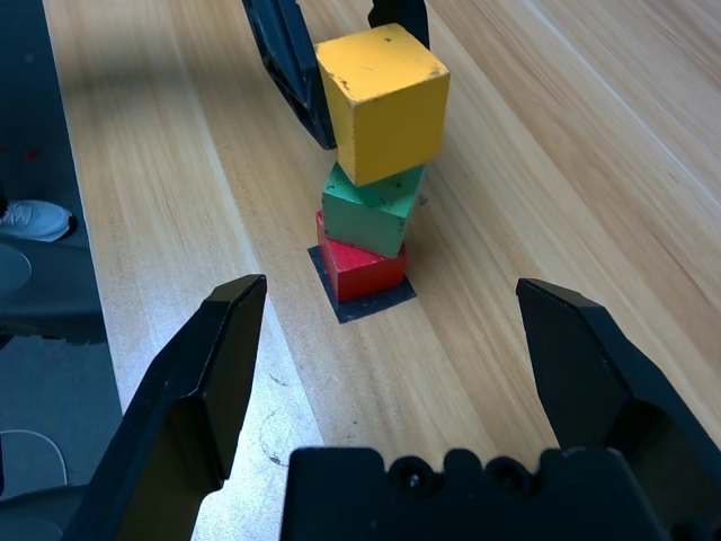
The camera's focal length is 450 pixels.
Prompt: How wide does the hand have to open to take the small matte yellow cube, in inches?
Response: around 1.8 in

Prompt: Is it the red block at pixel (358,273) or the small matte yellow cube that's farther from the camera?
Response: the red block

